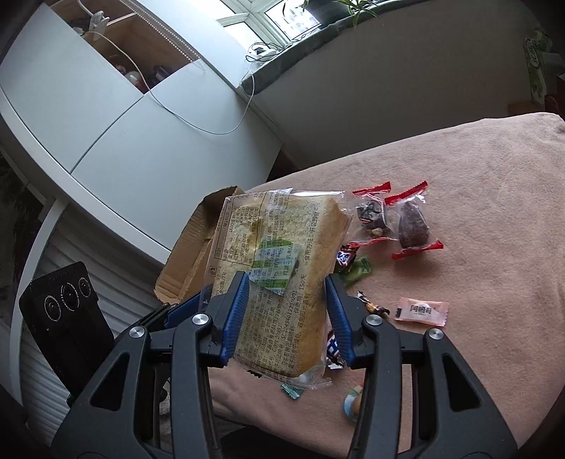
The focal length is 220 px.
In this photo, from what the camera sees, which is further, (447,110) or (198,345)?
(447,110)

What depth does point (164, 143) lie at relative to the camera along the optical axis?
508 millimetres

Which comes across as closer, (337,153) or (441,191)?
(441,191)

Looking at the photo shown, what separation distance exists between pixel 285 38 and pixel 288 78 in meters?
0.827

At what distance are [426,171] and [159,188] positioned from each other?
1.863ft

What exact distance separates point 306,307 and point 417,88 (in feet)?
2.454

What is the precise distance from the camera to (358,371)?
15.7 centimetres

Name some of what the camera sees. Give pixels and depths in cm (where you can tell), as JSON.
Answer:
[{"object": "peach cloth", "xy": [476, 211]}, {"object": "white cabinet", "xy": [123, 148], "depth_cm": 41.5}, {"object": "pink sachet", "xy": [422, 310], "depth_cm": 15.2}, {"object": "open cardboard box", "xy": [190, 246], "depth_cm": 48.7}]

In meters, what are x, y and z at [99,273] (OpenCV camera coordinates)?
(-0.507, 0.137, 0.426)

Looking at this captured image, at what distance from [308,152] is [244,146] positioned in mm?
299

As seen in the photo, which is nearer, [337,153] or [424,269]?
[424,269]

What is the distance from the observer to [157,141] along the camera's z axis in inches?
19.37

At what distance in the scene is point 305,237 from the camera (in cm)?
11.4

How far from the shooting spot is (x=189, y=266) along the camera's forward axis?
47.7cm

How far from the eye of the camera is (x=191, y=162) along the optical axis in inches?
22.54

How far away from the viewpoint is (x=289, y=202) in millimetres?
126

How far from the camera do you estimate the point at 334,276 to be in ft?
0.359

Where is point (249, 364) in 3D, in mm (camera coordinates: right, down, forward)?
(-20, 83, 106)
